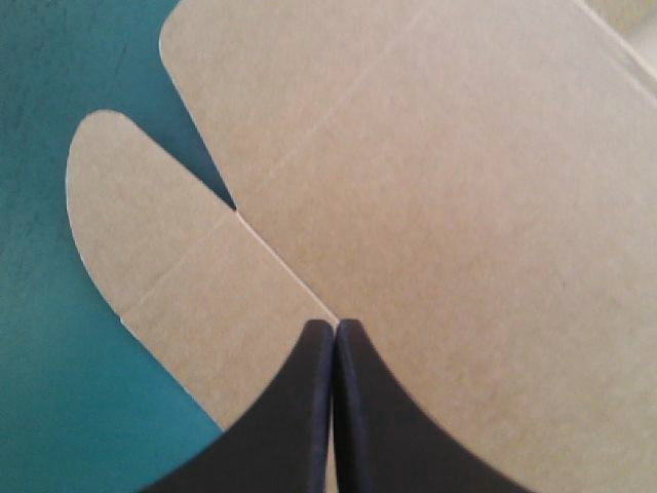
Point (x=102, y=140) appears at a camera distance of 30.9 cm.
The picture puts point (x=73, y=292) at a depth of 30.5 cm.
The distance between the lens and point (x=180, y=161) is 30.7 cm.
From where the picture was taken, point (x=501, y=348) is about 25.5 cm away.
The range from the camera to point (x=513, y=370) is 25.3 cm.
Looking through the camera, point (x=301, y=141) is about 28.8 cm away.
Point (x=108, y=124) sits 31.0 cm from the camera.
